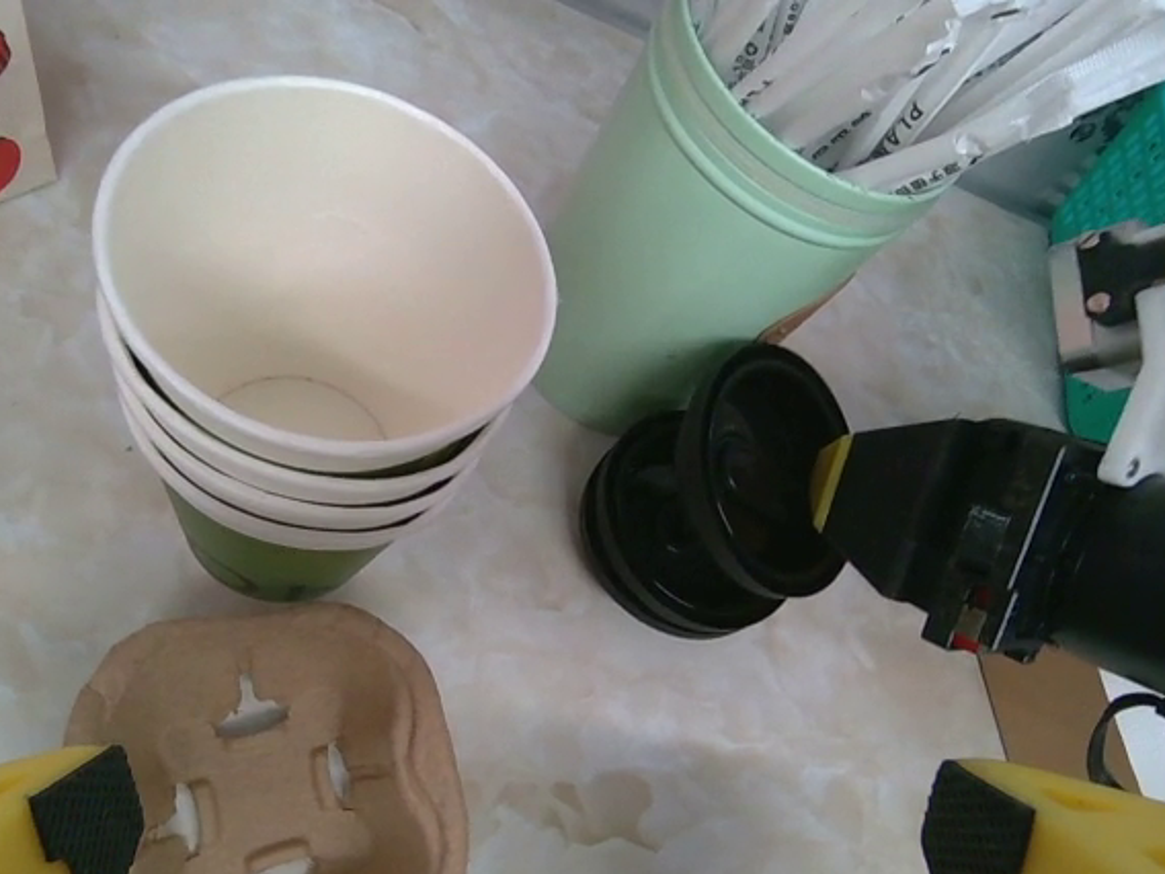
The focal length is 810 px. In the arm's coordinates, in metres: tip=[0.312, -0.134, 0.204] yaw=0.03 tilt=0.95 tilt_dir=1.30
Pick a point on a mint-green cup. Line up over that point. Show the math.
Mint-green cup: pixel (704, 247)
Where the gripper would land: (302, 839)
Gap right in the picture ≈ 0.087 m
Gap up in the picture ≈ 0.171 m
Picture right, in the arm's axes = (cos(yaw), sin(yaw)) = (cos(0.03), sin(0.03)) = (1.000, 0.030)
Picture up, in the arm's axes = (-sin(yaw), cos(yaw)) = (-0.030, 1.000)
Move = gap right * picture right + gap up * picture up = 0.087 * (1.000, 0.030) + 0.171 * (-0.030, 1.000) = (0.082, 0.174) m
Target = tip + move = (0.312, -0.134) + (0.082, 0.174) = (0.394, 0.040) m
Length of the move = sqrt(0.082^2 + 0.174^2) = 0.192 m
Lined up to begin with (within 0.02 m)? 0.192 >= 0.02, so no
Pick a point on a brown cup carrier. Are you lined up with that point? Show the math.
Brown cup carrier: pixel (263, 803)
Where the gripper would land: (302, 839)
Gap right in the picture ≈ -0.013 m
Gap up in the picture ≈ 0.010 m
Picture right, in the arm's axes = (cos(yaw), sin(yaw)) = (cos(0.03), sin(0.03)) = (1.000, 0.030)
Picture up, in the arm's axes = (-sin(yaw), cos(yaw)) = (-0.030, 1.000)
Move = gap right * picture right + gap up * picture up = -0.013 * (1.000, 0.030) + 0.010 * (-0.030, 1.000) = (-0.013, 0.010) m
Target = tip + move = (0.312, -0.134) + (-0.013, 0.010) = (0.299, -0.124) m
Length of the move = sqrt((-0.013)^2 + 0.010^2) = 0.016 m
Lined up (within 0.02 m)? 0.016 < 0.02, so yes
